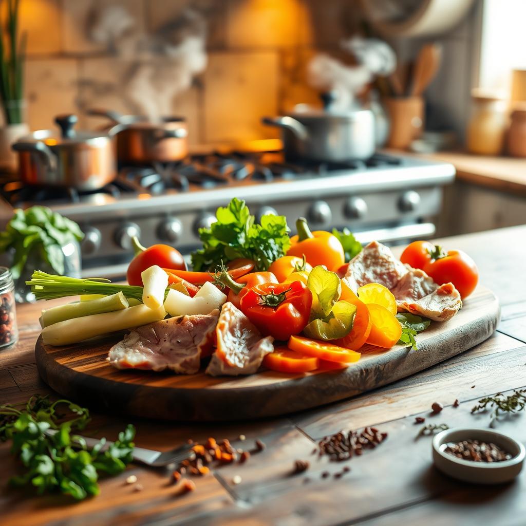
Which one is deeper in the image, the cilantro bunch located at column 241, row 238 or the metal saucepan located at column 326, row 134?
metal saucepan
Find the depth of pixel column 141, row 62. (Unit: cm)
266
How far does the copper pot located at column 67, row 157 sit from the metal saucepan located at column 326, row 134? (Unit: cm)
58
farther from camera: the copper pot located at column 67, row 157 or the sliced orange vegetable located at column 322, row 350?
copper pot
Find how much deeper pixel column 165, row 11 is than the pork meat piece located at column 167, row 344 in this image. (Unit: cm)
140
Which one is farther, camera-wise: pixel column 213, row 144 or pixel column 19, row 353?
pixel column 213, row 144
